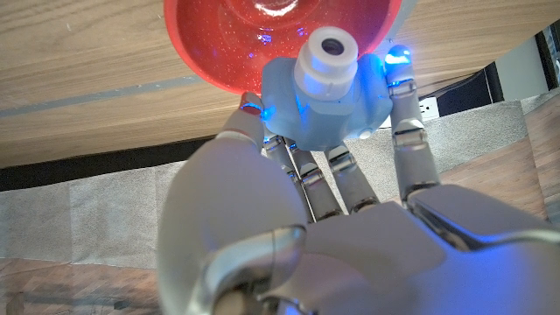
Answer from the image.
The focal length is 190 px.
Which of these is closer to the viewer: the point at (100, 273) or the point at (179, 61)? The point at (179, 61).
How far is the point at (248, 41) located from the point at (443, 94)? 18.3 inches.
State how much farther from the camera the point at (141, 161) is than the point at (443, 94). 3.7 inches.
